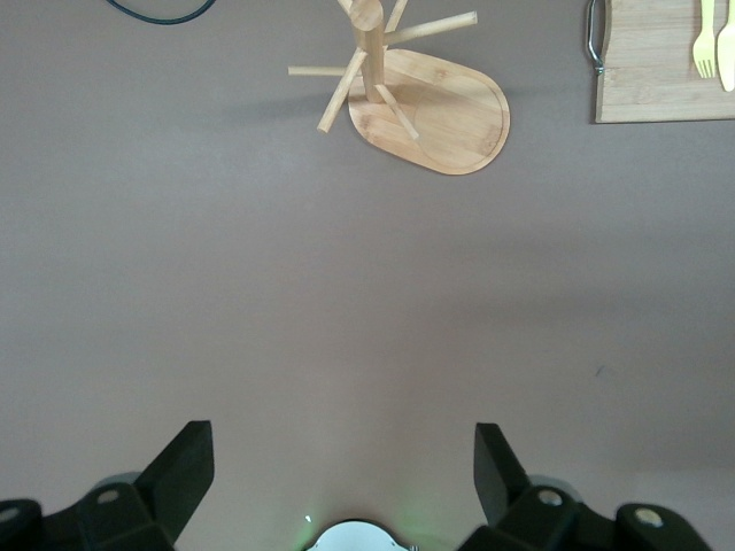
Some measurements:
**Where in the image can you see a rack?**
(438,110)

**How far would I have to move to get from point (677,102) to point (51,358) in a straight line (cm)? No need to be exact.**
98 cm

